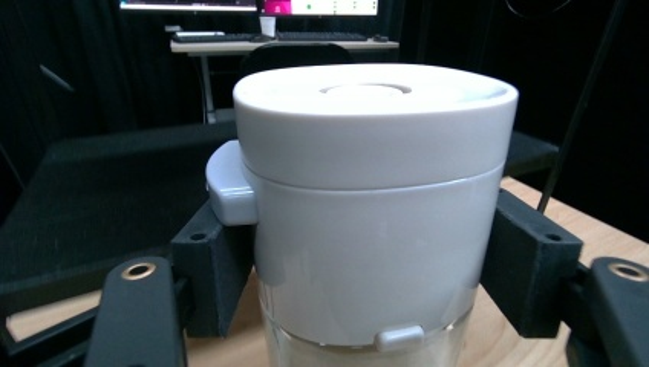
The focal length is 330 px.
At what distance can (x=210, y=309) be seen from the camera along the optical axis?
0.240 ft

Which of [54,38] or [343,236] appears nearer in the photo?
[343,236]

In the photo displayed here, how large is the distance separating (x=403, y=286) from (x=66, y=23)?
6.610 feet

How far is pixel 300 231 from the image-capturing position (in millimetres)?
66

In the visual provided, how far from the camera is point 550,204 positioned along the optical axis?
21.93 inches

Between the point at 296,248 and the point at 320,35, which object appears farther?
the point at 320,35

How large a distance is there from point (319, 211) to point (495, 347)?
1.137 feet

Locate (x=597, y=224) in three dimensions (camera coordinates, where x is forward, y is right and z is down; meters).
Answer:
(0.512, 0.424, 0.062)

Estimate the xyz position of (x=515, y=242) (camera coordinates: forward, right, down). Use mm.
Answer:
(75, 43, 13)

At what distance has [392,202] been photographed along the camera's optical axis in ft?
0.198

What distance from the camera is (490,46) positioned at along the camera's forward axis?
4.313 feet

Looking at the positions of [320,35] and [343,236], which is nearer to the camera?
[343,236]

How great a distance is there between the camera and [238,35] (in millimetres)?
1565

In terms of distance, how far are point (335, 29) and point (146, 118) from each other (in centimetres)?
115.4

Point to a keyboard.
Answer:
[317, 37]

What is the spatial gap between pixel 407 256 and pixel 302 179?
0.026 m

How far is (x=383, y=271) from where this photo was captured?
0.066m

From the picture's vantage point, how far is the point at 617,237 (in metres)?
0.483
